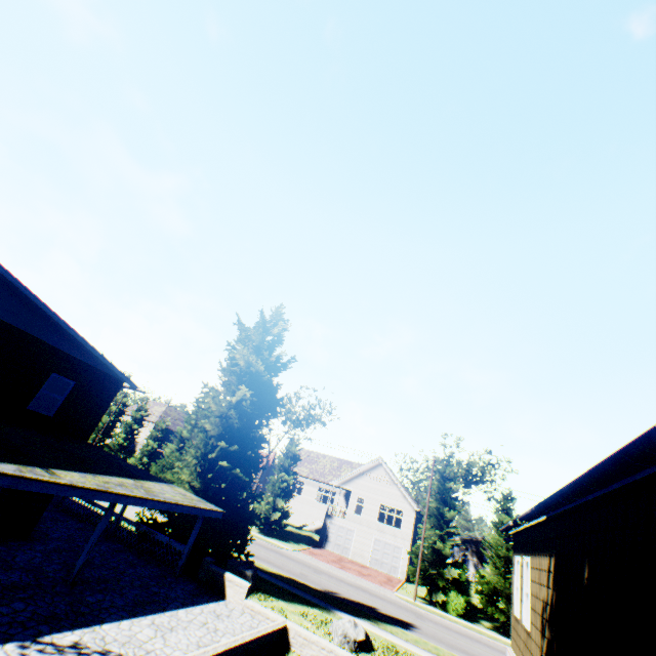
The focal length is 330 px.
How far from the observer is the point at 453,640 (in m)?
20.0

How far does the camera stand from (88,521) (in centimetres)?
1808

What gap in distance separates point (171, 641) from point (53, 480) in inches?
231

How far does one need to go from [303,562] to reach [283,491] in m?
10.6

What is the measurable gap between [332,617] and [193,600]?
7695 millimetres

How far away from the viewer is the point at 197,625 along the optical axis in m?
11.0

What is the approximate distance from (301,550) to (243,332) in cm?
2635

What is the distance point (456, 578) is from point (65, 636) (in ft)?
101

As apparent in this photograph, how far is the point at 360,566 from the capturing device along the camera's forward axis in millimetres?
34438

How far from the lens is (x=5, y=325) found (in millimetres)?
12305

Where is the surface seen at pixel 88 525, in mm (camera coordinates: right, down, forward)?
(-13055, 10762, 17891)

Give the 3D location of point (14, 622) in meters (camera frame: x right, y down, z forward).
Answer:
(-7.73, 7.28, 8.10)

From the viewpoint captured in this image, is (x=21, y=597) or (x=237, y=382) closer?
(x=21, y=597)

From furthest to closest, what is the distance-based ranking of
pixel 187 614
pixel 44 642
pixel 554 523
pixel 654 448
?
pixel 187 614
pixel 44 642
pixel 554 523
pixel 654 448

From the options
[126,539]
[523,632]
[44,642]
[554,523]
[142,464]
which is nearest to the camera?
[554,523]

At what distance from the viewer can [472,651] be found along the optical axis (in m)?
19.0

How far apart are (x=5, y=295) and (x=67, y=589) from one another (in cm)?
1042

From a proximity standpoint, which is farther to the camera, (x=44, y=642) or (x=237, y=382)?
(x=237, y=382)

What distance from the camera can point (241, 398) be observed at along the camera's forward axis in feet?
61.9

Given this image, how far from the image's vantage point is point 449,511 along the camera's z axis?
31.2 m

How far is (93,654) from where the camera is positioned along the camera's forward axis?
7938mm

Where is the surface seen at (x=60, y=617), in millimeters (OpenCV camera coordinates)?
(-7282, 7897, 8945)

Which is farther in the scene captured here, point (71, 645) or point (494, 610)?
point (494, 610)
